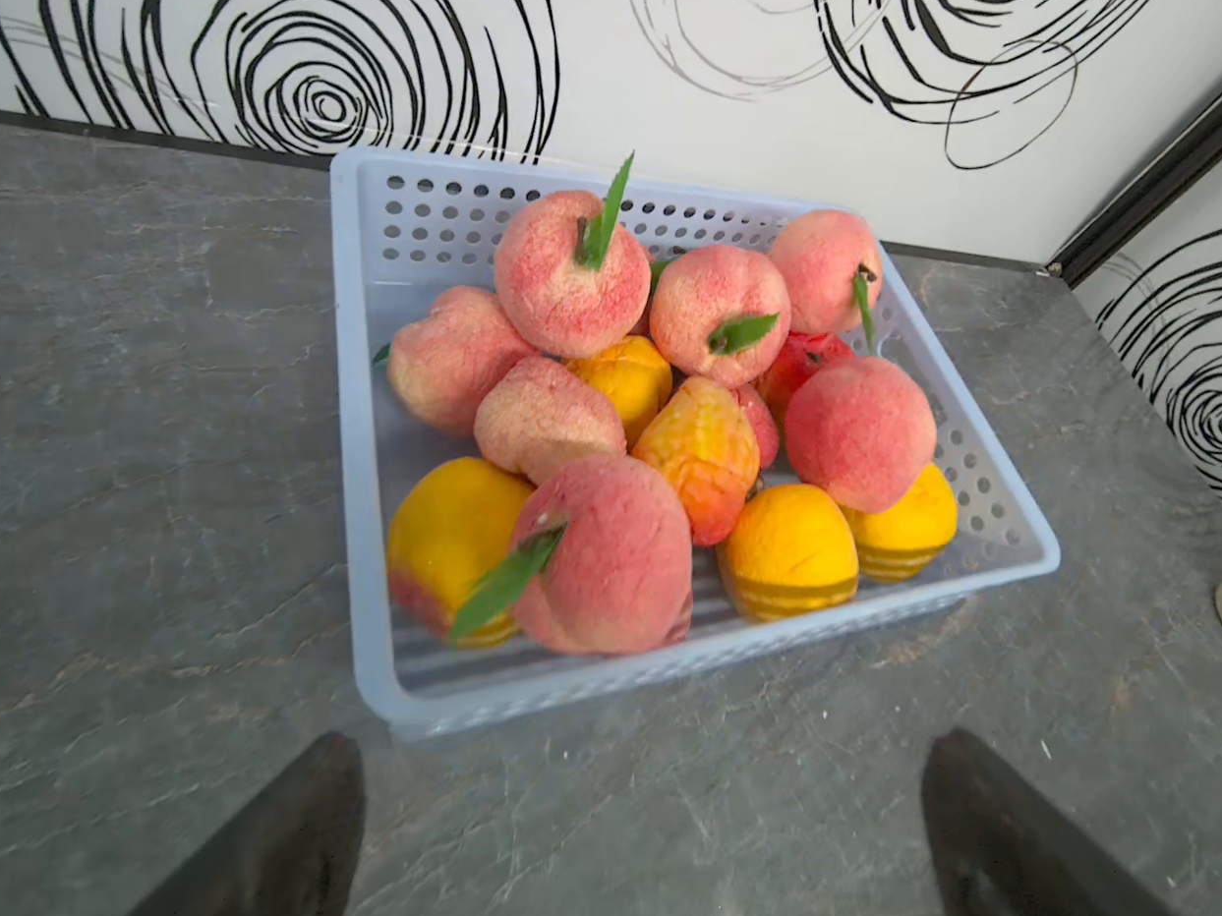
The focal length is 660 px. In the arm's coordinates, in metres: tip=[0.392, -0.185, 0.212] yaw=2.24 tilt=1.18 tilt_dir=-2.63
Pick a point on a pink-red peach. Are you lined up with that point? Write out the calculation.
Pink-red peach: pixel (858, 426)
Going straight down, the gripper lands at: (442, 882)
Error right in the image ≈ 0.151 m
Error up in the image ≈ 0.162 m
Image right, in the arm's axes = (cos(yaw), sin(yaw)) = (cos(2.24), sin(2.24)) = (-0.620, 0.784)
Image up, in the arm's axes = (-sin(yaw), cos(yaw)) = (-0.784, -0.620)
Move = error right × image right + error up × image up = 0.151 × (-0.620, 0.784) + 0.162 × (-0.784, -0.620) = (-0.221, 0.018) m
Goal = tip + move = (0.392, -0.185) + (-0.221, 0.018) = (0.171, -0.167) m
Distance to move = √((-0.221)² + 0.018²) = 0.222 m
Lined up (within 0.02 m)? 0.222 ≥ 0.02, so no
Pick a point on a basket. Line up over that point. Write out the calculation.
Basket: pixel (420, 209)
Going straight down, the gripper lands at: (442, 882)
Error right in the image ≈ -0.069 m
Error up in the image ≈ 0.275 m
Image right, in the arm's axes = (cos(yaw), sin(yaw)) = (cos(2.24), sin(2.24)) = (-0.620, 0.784)
Image up, in the arm's axes = (-sin(yaw), cos(yaw)) = (-0.784, -0.620)
Move = error right × image right + error up × image up = -0.069 × (-0.620, 0.784) + 0.275 × (-0.784, -0.620) = (-0.173, -0.225) m
Goal = tip + move = (0.392, -0.185) + (-0.173, -0.225) = (0.219, -0.410) m
Distance to move = √((-0.173)² + (-0.225)²) = 0.284 m
Lined up to begin with (within 0.02 m)? 0.284 ≥ 0.02, so no
